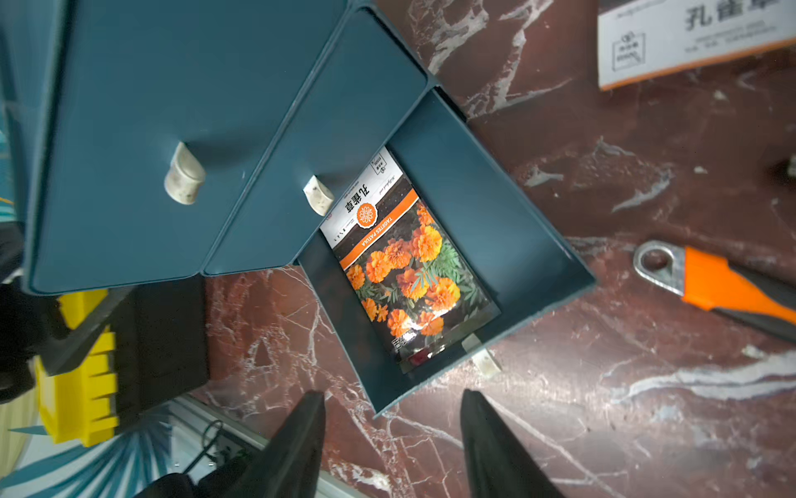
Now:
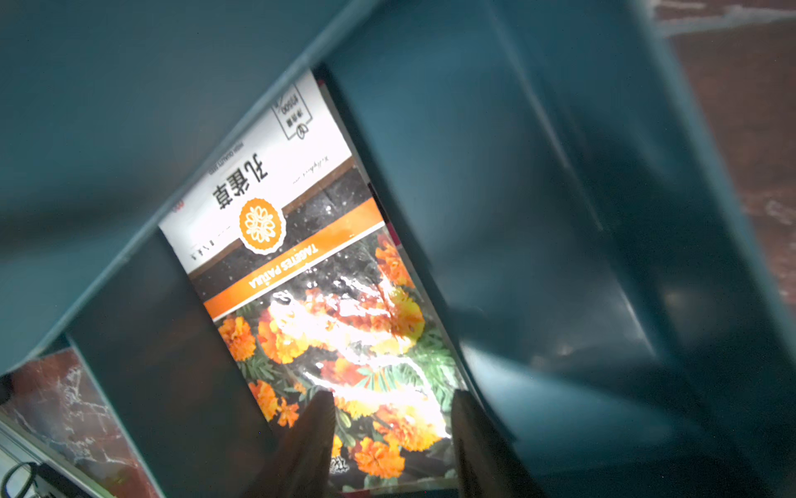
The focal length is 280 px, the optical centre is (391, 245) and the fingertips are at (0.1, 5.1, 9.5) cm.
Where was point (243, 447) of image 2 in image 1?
[360, 345]
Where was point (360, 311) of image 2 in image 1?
[413, 243]
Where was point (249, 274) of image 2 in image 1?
[362, 239]
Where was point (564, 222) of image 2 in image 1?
[492, 179]
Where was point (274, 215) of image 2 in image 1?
[372, 208]
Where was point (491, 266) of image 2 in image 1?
[467, 206]
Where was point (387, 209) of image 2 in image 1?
[419, 192]
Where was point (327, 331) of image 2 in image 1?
[399, 258]
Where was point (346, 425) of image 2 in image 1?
[412, 307]
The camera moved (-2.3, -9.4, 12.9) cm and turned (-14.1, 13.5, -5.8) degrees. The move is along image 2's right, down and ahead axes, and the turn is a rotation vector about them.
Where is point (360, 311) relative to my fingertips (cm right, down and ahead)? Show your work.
In image 1: (413, 243)
Lens distortion: small
With the camera's turn undone = (413, 243) rotated by (14.1, -13.5, 5.8) degrees = (350, 171)
Shift in y = 171 - 311 = -140 px
Pixels from centre = 171 - 245 = -74 px
Depth = (focal length * move down - pixels from centre * move ahead) / shift = (280 * (-9.4) - (-74) * 12.9) / (-140) = (-2632 - (-954.6)) / (-140) = -1677.4 / (-140) = 12.0 cm
Right of the camera ~ -1.3 cm
Down from the camera ~ 2.6 cm
Offset = (right, down, depth) - fingertips = (-1.3, 2.6, 12.0) - (0.1, 5.1, 9.5) = (-1.4, -2.5, 2.5) cm
Between the fingers? no
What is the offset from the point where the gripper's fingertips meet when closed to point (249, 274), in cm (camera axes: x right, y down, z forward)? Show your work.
In image 1: (362, 239)
Lens distortion: small
With the camera's turn undone = (362, 239) rotated by (14.1, -13.5, 5.8) degrees = (294, 159)
Shift in y = 159 - 274 = -115 px
Pixels from centre = 159 - 245 = -86 px
Depth = (focal length * move down - pixels from centre * move ahead) / shift = (280 * (-9.4) - (-86) * 12.9) / (-115) = (-2632 - (-1109.4)) / (-115) = -1522.6 / (-115) = 13.2 cm
Right of the camera = (x - centre x) * depth / focal length = (249 - 391) * 13.2 / 280 = -6.7 cm
Down from the camera = (y - centre y) * depth / focal length = (274 - 245) * 13.2 / 280 = 1.4 cm
Offset = (right, down, depth) - fingertips = (-6.7, 1.4, 13.2) - (0.1, 5.1, 9.5) = (-6.8, -3.7, 3.7) cm
Between the fingers? no
